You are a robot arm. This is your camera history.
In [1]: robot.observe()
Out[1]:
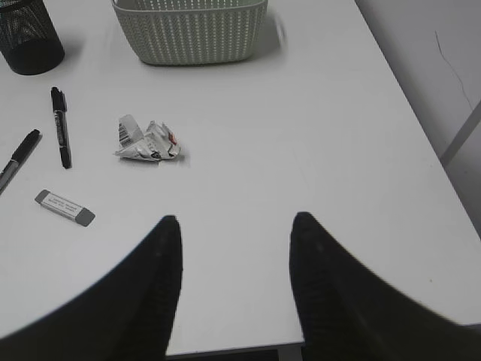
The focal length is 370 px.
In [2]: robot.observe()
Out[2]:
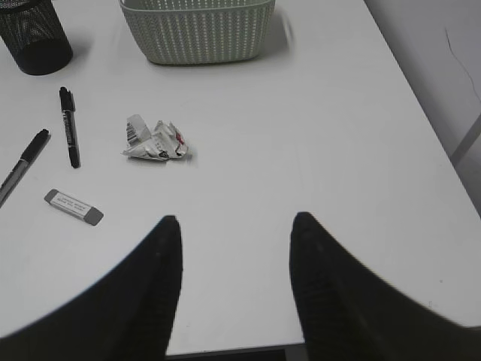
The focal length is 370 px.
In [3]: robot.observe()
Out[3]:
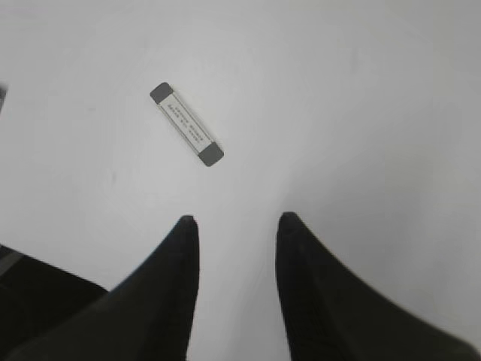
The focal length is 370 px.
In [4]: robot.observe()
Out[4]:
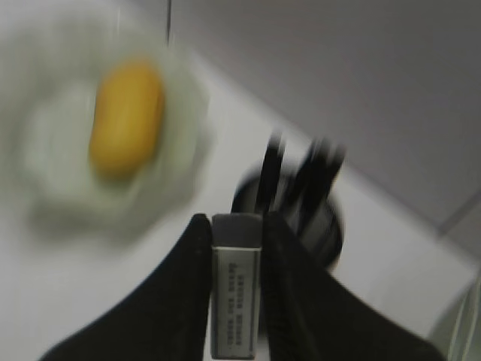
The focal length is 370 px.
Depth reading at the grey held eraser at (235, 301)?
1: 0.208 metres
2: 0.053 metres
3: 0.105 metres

3

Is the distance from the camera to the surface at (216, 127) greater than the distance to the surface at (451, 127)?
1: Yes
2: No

1

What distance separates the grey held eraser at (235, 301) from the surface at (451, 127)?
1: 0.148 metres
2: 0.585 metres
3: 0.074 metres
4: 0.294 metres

4

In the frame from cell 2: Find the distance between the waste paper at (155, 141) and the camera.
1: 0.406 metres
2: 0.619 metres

1

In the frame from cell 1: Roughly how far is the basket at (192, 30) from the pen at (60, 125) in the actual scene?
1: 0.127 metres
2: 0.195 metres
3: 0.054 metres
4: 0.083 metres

2

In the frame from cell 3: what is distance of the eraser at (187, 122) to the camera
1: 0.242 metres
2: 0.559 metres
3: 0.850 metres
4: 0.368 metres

1

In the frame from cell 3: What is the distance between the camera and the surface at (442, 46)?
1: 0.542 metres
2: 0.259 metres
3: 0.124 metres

2

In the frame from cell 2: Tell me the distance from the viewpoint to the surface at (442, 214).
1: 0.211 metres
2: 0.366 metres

2

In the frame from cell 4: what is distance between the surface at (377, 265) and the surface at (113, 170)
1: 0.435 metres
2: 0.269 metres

2

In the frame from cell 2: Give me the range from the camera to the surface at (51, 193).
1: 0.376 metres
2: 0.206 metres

1

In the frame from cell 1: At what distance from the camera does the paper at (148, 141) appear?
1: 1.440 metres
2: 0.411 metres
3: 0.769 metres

2

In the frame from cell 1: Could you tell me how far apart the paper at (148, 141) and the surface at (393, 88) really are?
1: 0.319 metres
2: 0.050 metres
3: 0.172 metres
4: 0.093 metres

1

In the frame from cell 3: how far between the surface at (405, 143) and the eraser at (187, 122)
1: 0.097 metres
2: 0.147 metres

2

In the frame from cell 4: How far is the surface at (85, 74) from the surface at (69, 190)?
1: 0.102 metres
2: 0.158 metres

2

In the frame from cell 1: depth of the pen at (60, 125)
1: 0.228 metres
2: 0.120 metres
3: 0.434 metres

3

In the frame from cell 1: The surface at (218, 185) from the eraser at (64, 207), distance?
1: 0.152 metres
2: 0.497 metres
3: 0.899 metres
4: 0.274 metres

1

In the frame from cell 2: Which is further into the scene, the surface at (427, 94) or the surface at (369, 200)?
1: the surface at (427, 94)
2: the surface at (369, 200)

1

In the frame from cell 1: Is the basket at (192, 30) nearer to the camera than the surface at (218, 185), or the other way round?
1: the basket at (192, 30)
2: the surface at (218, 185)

2

